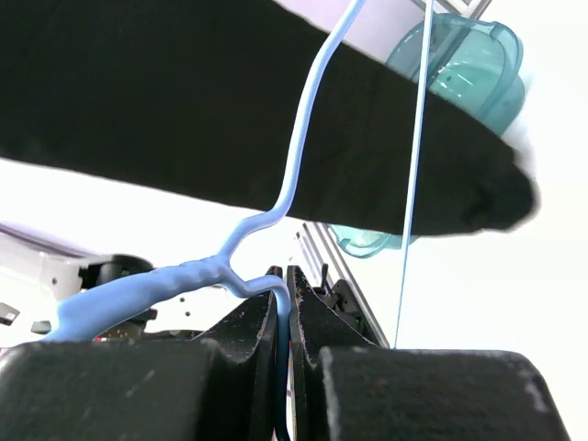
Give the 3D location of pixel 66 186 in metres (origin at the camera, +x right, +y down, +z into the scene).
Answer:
(-0.412, -0.066, 0.646)

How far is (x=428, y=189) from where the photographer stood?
0.398 meters

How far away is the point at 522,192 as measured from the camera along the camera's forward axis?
41.8 centimetres

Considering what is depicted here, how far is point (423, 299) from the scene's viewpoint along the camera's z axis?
1.693 ft

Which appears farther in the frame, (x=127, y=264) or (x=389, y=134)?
(x=127, y=264)

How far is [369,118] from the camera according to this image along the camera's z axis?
35.5 cm

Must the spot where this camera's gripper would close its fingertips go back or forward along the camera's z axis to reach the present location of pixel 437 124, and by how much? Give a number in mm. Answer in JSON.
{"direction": "forward", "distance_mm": 221}

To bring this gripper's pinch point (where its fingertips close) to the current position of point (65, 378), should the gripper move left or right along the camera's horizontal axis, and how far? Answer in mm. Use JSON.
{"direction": "left", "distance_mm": 16}

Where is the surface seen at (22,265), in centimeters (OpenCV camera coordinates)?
(-27.8, 4.3, 36.4)

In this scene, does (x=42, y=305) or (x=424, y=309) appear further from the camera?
(x=424, y=309)

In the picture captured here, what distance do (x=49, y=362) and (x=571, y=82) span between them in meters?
0.560

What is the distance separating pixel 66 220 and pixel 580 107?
82.8 centimetres

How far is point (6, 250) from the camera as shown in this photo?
13.99 inches

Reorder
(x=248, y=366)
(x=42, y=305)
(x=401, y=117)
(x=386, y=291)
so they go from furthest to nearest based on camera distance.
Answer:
1. (x=386, y=291)
2. (x=42, y=305)
3. (x=401, y=117)
4. (x=248, y=366)

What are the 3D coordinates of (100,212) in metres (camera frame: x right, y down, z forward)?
(-0.375, -0.021, 0.693)

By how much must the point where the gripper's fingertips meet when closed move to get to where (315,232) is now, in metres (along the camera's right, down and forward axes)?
(0.051, 0.000, 0.645)

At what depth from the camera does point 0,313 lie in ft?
1.789

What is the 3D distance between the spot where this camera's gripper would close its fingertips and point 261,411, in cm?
9.3

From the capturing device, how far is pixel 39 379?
0.102 feet

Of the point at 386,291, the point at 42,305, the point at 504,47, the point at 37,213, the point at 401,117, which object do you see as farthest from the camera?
the point at 37,213

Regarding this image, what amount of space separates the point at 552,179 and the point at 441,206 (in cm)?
13.7

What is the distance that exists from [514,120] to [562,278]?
8.58 inches

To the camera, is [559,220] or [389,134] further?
[559,220]

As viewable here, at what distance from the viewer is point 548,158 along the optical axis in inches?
16.70

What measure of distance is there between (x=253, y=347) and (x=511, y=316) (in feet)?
1.431

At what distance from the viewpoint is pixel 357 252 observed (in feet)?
1.795

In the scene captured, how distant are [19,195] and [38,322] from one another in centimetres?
33.8
